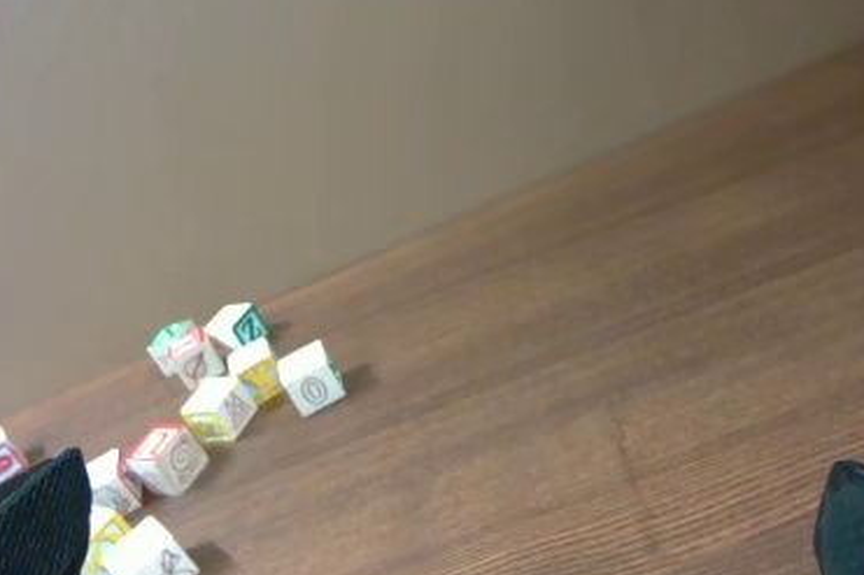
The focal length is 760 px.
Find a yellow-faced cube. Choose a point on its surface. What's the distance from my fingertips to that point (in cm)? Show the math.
Where the fingertips would meet: pixel (452, 496), depth: about 9.5 cm
Yellow-faced cube: pixel (252, 361), depth: about 49.6 cm
Ahead = object depth - fingertip depth = 49.6 - 9.5 = 40.1 cm
Right of the fingertips: about -13.2 cm
Down from the fingertips: about 5.9 cm
Straight-line distance = sqrt(ahead^2 + right^2 + down^2) = sqrt(40.1^2 + (-13.2)^2 + 5.9^2) = 42.6 cm
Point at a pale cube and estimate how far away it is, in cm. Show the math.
Pixel: (220, 408)
Edges: (197, 437), (241, 382)
Apparent size = sqrt((241 - 197)^2 + (437 - 382)^2) = 70 px
Physical size: about 4.4 cm
Depth = focal length * physical size / apparent size = 760 * 4.4 / 70 = 47.8 cm
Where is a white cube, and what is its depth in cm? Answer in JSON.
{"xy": [147, 562], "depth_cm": 36.1}
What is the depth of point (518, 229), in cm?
57.3
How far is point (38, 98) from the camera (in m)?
0.57
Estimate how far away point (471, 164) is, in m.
0.62
